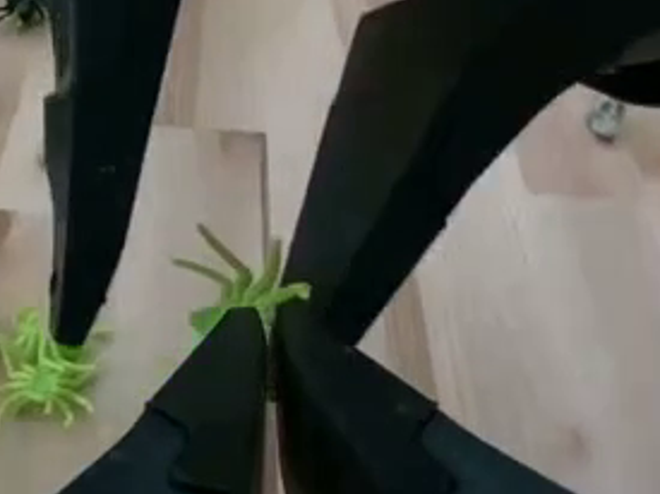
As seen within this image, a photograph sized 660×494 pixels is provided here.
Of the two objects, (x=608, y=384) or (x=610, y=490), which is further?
(x=608, y=384)

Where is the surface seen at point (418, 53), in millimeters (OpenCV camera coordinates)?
(13, -30, 123)

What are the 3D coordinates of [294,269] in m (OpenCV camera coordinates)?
(-0.006, 0.004, 0.129)

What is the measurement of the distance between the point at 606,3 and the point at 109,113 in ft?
0.219

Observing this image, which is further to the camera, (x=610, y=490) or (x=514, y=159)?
(x=514, y=159)

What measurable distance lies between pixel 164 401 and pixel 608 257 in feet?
0.691

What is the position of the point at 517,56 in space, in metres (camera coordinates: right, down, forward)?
(0.025, -0.026, 0.111)

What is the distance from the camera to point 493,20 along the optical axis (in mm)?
109

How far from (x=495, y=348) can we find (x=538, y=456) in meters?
0.032

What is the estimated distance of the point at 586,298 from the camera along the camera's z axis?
0.246 meters

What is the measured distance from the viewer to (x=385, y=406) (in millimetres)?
78

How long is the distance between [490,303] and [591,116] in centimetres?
10.4

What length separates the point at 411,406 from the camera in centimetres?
7.9

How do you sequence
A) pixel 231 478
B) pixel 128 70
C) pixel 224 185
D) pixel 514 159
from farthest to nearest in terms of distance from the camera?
pixel 514 159 → pixel 224 185 → pixel 128 70 → pixel 231 478

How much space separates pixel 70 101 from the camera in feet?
0.308

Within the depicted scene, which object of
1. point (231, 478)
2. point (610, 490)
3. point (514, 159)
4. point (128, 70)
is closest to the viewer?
point (231, 478)

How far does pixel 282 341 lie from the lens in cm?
9.6

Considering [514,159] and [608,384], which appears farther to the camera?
[514,159]

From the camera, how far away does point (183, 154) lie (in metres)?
0.255

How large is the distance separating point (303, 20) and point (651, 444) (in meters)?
0.197

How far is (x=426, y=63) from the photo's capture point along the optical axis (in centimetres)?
12.0

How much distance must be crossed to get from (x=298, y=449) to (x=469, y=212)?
0.180m

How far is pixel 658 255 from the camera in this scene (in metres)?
0.264
